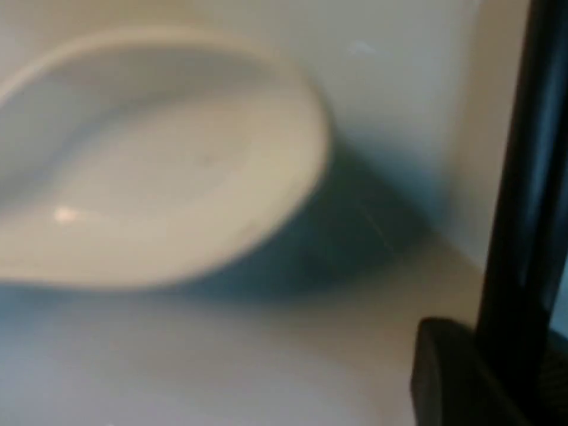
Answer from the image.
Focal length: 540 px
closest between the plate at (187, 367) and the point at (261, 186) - The point at (261, 186)
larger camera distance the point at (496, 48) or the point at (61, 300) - The point at (61, 300)
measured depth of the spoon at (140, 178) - 11 cm
